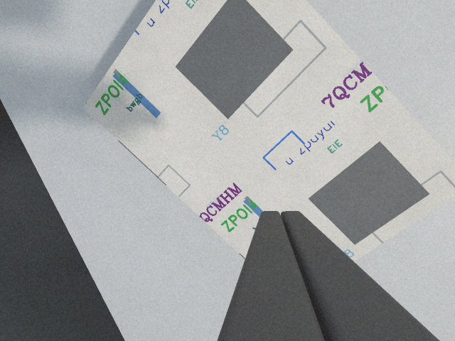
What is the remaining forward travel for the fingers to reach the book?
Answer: 0.094 m
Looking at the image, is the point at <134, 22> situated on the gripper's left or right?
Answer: left
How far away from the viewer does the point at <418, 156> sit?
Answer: 0.163 m
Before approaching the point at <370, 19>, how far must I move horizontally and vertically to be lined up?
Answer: 0.075 m right and 0.067 m up
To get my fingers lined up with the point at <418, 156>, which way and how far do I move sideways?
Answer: 0.101 m right
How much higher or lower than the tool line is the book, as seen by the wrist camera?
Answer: 0.007 m up
